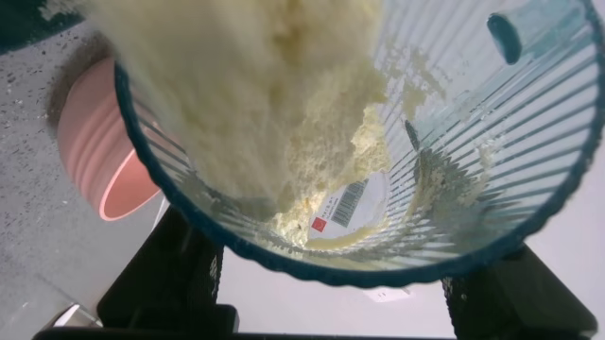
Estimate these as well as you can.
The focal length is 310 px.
sensor-to-spot at pixel (50,111) distance (centimeters) = 20.9
sensor-to-spot at pixel (76,226) distance (centimeters) = 38.6
sensor-to-spot at pixel (554,311) distance (centimeters) = 6.8
sensor-to-spot at pixel (167,260) distance (centimeters) = 7.7
sensor-to-spot at pixel (111,59) distance (centimeters) = 19.9
sensor-to-spot at pixel (77,38) distance (centimeters) = 18.6
the spot at pixel (37,158) camera range (centimeters) = 23.1
